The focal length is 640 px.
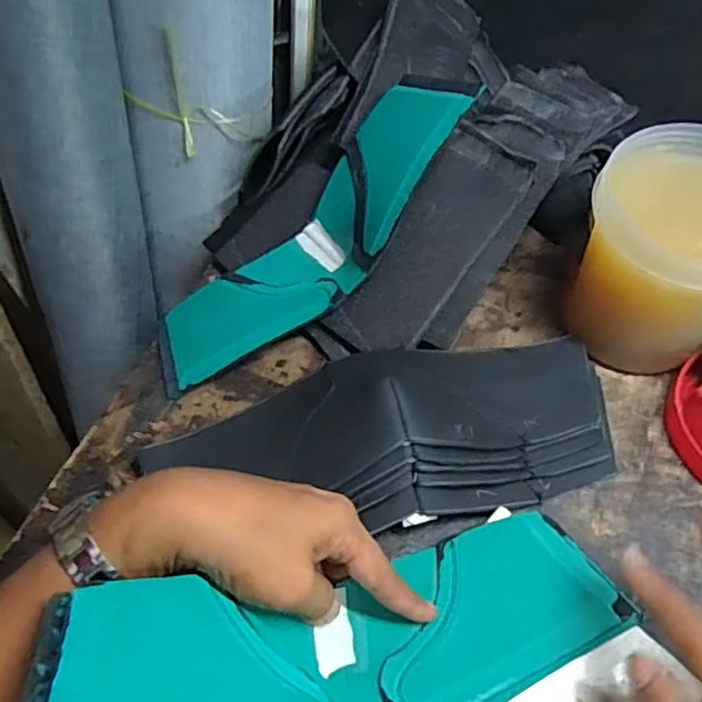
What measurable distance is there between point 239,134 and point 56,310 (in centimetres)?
24.6

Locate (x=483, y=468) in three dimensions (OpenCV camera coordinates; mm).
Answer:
(84, 74, 404)

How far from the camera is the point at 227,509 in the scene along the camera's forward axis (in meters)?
0.273

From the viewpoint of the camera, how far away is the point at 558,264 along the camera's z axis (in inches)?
20.36

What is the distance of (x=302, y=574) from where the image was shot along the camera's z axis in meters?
0.284

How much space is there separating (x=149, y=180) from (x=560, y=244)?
1.150ft

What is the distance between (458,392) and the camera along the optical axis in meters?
0.420

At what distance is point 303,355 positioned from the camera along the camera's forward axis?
0.475 m

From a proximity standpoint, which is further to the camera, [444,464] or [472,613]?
[444,464]

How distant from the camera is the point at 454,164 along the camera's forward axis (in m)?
0.472

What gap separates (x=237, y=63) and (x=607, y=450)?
380 millimetres

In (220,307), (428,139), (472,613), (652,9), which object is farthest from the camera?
(652,9)

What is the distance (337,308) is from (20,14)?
282 mm

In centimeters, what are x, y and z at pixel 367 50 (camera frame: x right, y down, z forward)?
(1.3, -23.9, 50.6)

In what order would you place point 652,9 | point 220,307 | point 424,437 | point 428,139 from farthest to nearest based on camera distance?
point 652,9 → point 220,307 → point 428,139 → point 424,437

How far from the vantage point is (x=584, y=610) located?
349mm

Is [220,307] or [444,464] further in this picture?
[220,307]

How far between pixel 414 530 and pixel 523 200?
0.240 meters

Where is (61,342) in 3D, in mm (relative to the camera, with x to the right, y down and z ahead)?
(-284, -8, 626)

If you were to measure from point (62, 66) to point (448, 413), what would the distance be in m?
0.354

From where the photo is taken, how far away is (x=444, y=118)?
42.8cm

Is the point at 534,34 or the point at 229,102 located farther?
the point at 534,34

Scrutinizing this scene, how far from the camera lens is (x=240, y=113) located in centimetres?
49.7
